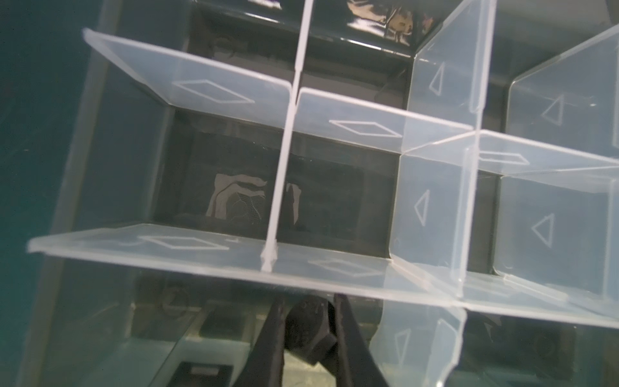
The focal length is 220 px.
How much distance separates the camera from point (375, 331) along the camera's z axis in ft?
0.426

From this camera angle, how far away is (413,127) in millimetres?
92

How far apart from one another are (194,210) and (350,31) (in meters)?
0.137

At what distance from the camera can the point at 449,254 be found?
86 millimetres

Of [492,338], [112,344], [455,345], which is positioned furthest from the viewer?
[492,338]

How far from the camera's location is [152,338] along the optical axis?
0.384ft

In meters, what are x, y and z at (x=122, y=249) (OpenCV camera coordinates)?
(-0.062, 0.020, 0.074)

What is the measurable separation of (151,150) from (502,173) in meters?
0.208

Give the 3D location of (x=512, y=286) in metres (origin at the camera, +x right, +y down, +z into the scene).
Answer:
(0.111, 0.049, 0.116)

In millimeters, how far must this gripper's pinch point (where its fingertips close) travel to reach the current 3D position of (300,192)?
61

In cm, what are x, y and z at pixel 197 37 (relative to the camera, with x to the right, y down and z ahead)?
(-6.4, -8.3, 12.9)

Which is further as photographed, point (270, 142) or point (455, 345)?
point (270, 142)

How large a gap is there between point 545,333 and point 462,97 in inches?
6.58

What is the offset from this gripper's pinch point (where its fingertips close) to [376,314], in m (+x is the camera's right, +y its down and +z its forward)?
(0.043, 0.021, 0.037)

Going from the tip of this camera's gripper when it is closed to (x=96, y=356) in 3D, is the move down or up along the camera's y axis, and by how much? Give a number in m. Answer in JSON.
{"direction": "down", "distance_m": 0.021}

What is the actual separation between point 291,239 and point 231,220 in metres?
0.036

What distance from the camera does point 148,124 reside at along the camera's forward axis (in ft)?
0.369

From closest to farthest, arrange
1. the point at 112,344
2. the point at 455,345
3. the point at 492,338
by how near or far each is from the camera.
1. the point at 455,345
2. the point at 112,344
3. the point at 492,338

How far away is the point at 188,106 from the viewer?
4.74 inches

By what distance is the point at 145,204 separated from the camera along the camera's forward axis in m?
0.118

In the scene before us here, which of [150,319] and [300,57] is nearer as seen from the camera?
[300,57]

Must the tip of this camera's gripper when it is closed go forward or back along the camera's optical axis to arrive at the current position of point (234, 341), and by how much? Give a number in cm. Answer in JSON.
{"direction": "forward", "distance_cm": 2.8}

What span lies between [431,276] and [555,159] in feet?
0.246

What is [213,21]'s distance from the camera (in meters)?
0.129

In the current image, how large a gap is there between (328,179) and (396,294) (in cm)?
7.1

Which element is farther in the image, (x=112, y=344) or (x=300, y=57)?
(x=112, y=344)

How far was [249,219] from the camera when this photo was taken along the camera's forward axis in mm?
127
